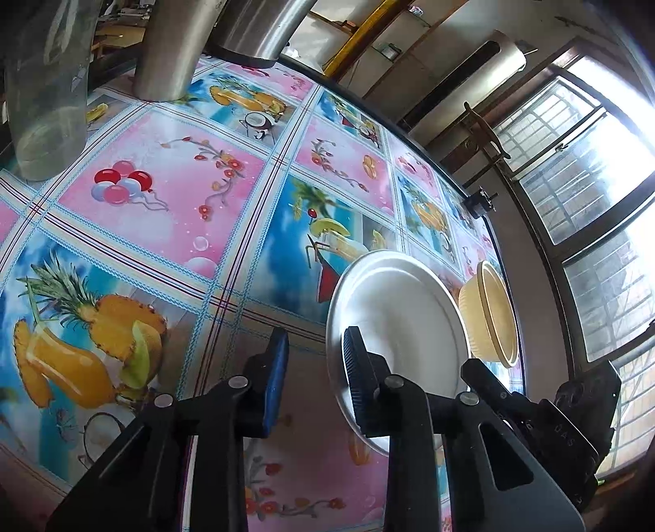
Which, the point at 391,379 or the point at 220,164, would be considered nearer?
the point at 391,379

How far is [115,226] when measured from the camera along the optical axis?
0.113 meters

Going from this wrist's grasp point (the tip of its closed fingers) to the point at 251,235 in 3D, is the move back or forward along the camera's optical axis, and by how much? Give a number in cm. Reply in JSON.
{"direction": "forward", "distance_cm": 3.3}

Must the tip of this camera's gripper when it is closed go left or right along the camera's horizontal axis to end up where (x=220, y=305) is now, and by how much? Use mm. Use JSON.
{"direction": "left", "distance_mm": 52}

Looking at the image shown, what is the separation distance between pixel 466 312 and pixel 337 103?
380 millimetres

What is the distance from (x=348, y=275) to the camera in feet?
0.427

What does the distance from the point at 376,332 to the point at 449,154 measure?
161.6cm

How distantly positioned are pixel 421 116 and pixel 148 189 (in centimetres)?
201.8

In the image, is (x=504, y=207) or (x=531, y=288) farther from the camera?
(x=504, y=207)

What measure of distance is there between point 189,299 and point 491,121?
2317 mm

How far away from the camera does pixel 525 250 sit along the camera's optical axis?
0.984m

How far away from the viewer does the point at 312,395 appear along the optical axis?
136 mm

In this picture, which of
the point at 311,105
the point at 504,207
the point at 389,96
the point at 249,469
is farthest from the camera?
the point at 389,96

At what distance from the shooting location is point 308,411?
5.13 inches

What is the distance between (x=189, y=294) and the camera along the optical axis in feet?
0.411

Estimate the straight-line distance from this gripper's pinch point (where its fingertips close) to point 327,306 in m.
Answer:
0.043

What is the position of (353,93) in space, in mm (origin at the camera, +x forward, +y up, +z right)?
(439, 370, 83)

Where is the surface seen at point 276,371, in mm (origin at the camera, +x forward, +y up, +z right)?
(84, -37, -14)

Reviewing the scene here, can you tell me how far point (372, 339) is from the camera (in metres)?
0.173

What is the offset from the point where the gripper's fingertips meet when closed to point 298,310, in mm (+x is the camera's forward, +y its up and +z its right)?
(27, 8, -10)

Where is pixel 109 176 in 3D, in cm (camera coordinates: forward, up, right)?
(11.9, 6.1, -13.7)

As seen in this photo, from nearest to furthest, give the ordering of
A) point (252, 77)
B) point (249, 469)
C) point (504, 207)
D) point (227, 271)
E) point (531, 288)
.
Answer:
point (249, 469) < point (227, 271) < point (252, 77) < point (531, 288) < point (504, 207)

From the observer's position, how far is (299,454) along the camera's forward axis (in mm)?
115

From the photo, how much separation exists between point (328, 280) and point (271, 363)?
0.335 feet

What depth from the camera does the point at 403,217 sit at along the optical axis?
285mm

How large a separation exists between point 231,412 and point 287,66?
0.506 meters

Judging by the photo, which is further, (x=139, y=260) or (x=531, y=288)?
(x=531, y=288)
